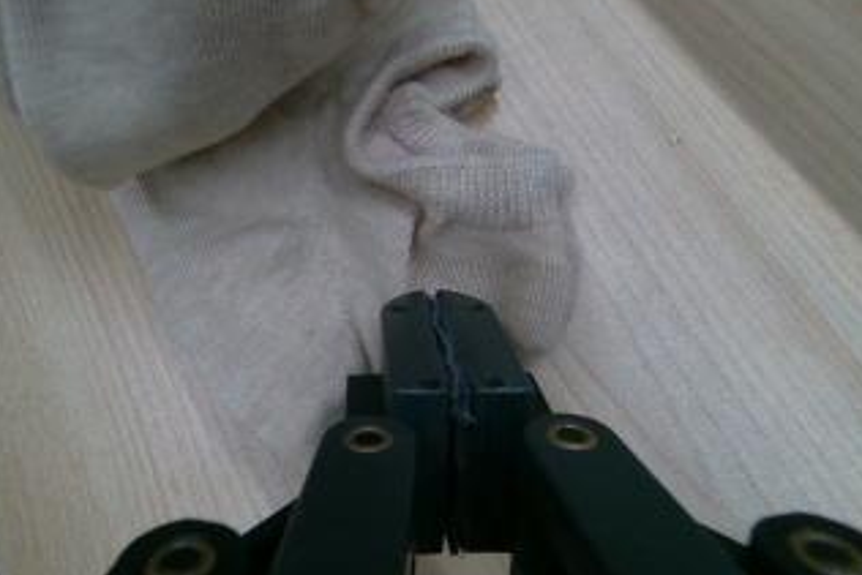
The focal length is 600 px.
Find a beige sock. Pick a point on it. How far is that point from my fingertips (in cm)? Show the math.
Where the fingertips would meet: pixel (427, 334), depth ≈ 11.2 cm
Beige sock: pixel (396, 192), depth ≈ 10.4 cm
Forward = object depth - fingertip depth = 10.4 - 11.2 = -0.8 cm
Right of the fingertips ≈ -0.6 cm
Down from the fingertips ≈ -2.5 cm
Total distance = √(forward² + right² + down²) = √((-0.8)² + (-0.6)² + (-2.5)²) = 2.7 cm
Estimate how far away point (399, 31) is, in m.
0.109
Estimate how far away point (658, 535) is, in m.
0.047
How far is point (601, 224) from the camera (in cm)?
12.1
